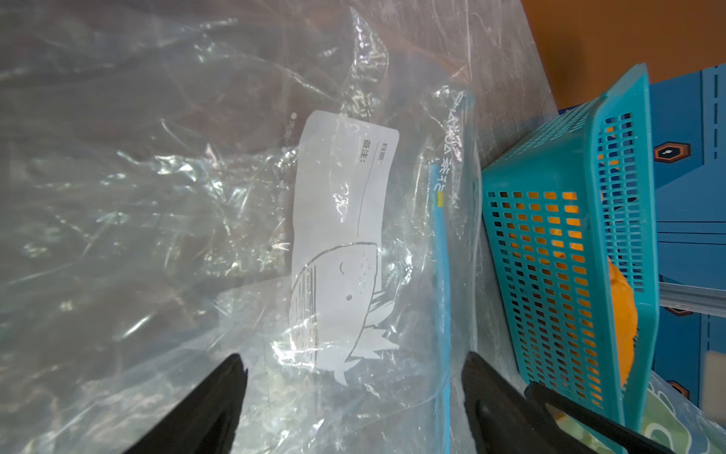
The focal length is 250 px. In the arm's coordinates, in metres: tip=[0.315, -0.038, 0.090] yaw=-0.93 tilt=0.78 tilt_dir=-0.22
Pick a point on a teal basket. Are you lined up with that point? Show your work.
Teal basket: at (568, 188)
Spot straight below the gripper: (284, 313)
Error right in the image ≈ 0.188 m
Error up in the image ≈ 0.073 m
Image right, in the arm's axes = (cos(yaw), sin(yaw)) = (cos(-0.93), sin(-0.93)) = (0.598, -0.802)
Image up, in the arm's axes = (-sin(yaw), cos(yaw)) = (0.802, 0.598)
Move = error right · image right + error up · image up = 0.188 · (0.598, -0.802) + 0.073 · (0.802, 0.598) = (0.171, -0.107) m
Target = tip + move = (0.315, -0.038) + (0.171, -0.107) = (0.486, -0.145) m
Distance to move = √(0.171² + (-0.107)²) = 0.202 m
Lined up (within 0.02 m)? 0.202 ≥ 0.02, so no
